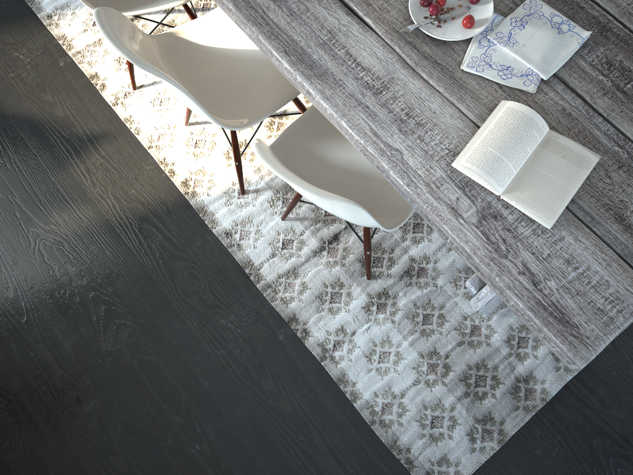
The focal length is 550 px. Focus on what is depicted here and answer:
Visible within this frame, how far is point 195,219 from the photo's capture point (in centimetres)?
206

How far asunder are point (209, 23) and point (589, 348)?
4.88 ft

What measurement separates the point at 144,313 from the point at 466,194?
4.13 feet

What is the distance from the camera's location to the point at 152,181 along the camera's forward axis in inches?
83.5

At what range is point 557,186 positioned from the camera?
3.85 feet

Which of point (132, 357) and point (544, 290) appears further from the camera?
point (132, 357)

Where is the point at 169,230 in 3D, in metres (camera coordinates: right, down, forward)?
(-0.55, -0.03, 2.05)

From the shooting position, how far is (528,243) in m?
1.16

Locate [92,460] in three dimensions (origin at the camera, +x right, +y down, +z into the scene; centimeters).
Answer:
(-74, 73, 181)

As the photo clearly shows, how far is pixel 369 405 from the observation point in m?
1.81

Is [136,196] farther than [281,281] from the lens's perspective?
Yes

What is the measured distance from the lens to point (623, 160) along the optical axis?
121 cm

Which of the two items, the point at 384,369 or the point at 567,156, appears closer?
the point at 567,156

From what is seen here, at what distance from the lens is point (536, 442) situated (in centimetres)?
176

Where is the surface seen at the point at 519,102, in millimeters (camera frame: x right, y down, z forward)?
(470, -311, 1268)

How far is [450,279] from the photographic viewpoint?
1.94 metres

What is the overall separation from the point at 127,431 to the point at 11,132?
4.25 feet

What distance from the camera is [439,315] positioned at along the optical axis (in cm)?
190

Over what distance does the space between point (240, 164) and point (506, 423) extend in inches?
49.1

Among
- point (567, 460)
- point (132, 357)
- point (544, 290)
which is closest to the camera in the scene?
point (544, 290)

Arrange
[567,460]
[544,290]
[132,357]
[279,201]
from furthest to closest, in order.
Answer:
[279,201] → [132,357] → [567,460] → [544,290]

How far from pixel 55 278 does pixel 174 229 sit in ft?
1.52

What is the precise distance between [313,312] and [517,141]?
3.19 ft
